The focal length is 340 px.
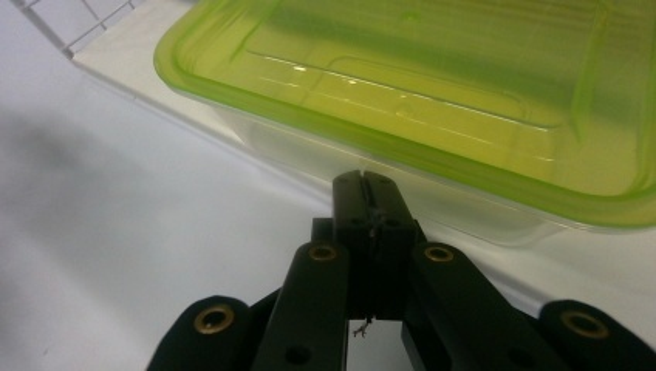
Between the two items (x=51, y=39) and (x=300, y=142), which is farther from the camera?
(x=51, y=39)

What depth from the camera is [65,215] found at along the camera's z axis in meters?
0.163

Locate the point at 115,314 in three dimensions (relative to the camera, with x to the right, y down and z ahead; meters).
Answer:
(-0.085, 0.052, 0.134)

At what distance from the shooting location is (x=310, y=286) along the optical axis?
6.3 cm

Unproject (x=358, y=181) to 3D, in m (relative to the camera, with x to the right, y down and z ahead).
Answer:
(0.009, -0.001, 0.099)

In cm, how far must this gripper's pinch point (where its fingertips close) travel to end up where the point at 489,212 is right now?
4.6

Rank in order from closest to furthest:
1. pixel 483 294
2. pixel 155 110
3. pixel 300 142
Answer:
pixel 483 294 → pixel 300 142 → pixel 155 110

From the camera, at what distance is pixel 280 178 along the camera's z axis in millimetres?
157

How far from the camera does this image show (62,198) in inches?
6.66

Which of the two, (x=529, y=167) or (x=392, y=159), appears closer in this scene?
(x=392, y=159)

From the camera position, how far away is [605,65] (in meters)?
0.157

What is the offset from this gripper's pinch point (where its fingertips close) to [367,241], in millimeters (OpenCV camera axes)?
(0, 7, -34)

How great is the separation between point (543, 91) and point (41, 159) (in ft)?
0.864

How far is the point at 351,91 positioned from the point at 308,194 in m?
0.061

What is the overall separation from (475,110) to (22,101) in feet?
0.892

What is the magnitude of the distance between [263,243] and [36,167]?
0.142 m

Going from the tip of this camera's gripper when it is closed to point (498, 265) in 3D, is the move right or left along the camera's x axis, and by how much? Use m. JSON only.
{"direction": "right", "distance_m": 0.048}

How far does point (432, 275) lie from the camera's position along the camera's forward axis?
6.7 cm

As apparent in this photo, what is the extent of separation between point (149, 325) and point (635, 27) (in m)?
0.256

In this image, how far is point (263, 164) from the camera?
0.161 meters

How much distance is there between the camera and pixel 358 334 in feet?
0.366

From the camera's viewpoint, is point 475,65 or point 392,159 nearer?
point 392,159

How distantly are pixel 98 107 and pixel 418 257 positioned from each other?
0.214m

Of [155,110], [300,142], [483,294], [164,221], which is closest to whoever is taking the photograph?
[483,294]

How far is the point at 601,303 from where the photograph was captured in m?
0.101

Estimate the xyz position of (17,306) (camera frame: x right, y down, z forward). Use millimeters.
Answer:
(-131, 51, 141)

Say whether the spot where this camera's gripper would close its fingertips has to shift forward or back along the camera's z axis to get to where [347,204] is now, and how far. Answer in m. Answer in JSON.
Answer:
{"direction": "back", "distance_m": 0.025}
